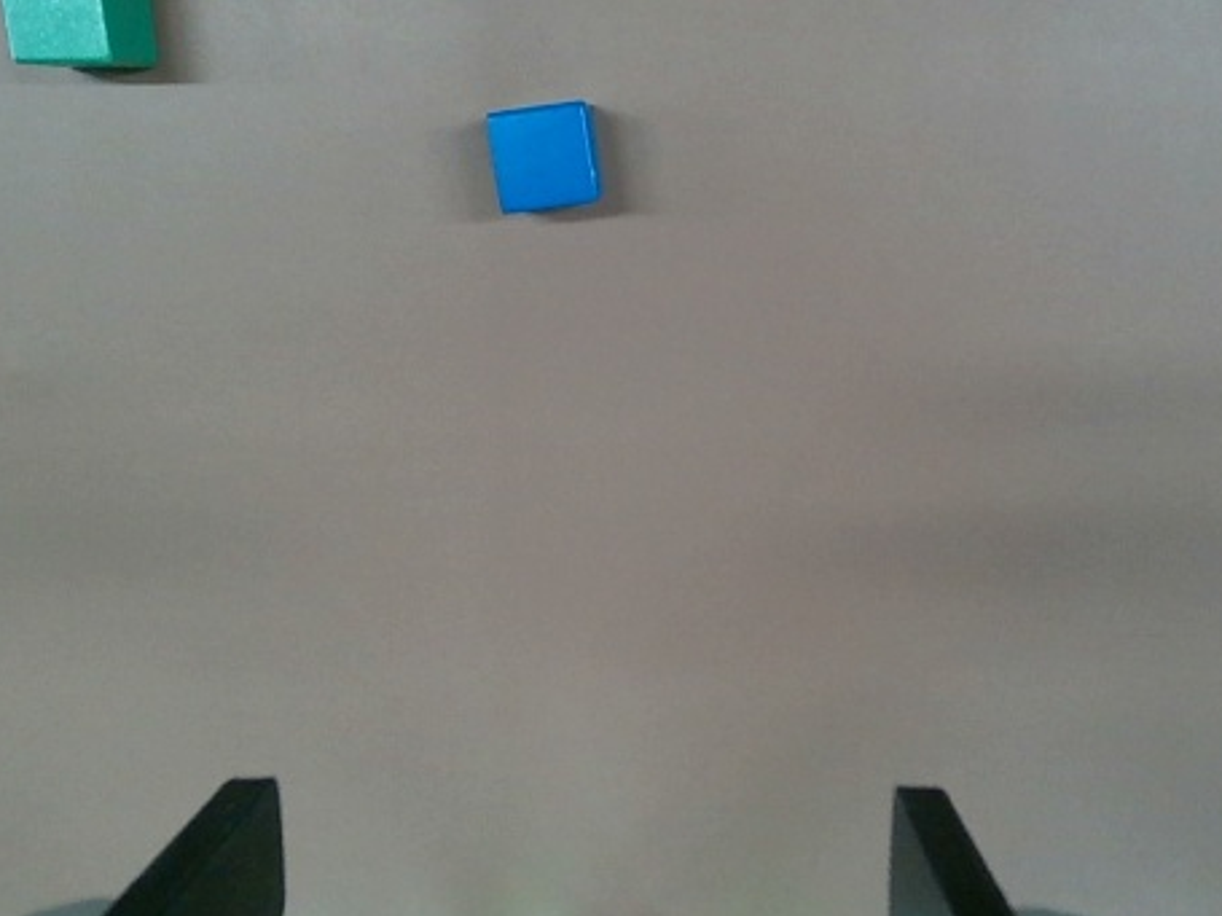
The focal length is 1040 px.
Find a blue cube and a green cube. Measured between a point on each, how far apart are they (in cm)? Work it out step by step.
Blue cube: at (546, 157), depth ≈ 51.7 cm
Green cube: at (73, 9), depth ≈ 49.2 cm
Gap across the image ≈ 23.3 cm
Depth gap = 51.7 - 49.2 = 2.5 cm
Distance = √(gap across the image² + depth gap²) = √(23.3² + 2.5²) = 23.4 cm
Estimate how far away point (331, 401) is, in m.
0.60
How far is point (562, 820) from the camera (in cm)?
68.1
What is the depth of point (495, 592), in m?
0.63
